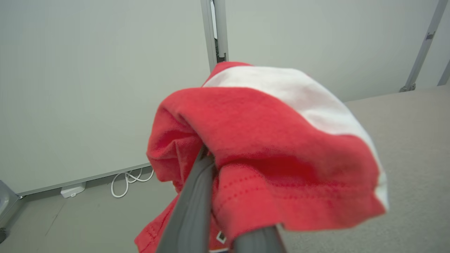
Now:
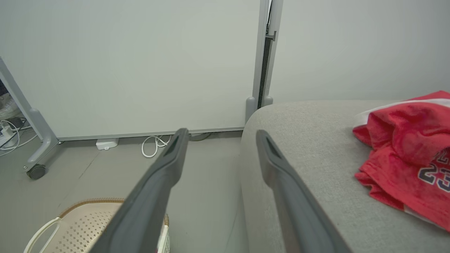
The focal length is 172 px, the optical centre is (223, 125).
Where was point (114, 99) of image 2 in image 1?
[70, 144]
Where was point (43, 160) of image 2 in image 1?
[3, 221]
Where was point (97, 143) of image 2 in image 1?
[62, 191]
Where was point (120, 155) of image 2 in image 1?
[87, 200]
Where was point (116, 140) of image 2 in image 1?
[83, 184]
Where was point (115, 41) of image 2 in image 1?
[60, 86]
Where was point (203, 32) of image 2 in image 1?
[152, 64]
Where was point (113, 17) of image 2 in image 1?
[52, 63]
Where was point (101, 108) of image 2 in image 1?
[58, 155]
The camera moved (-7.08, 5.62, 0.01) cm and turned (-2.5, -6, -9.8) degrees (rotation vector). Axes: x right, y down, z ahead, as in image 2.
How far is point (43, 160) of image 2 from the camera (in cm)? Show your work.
In image 1: (3, 221)
Lens distortion: too large to triangulate
Estimated depth ≈ 78.2 cm
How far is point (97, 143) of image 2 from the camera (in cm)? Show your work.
In image 1: (62, 191)
Lens distortion: too large to triangulate
Estimated depth ≈ 84.5 cm
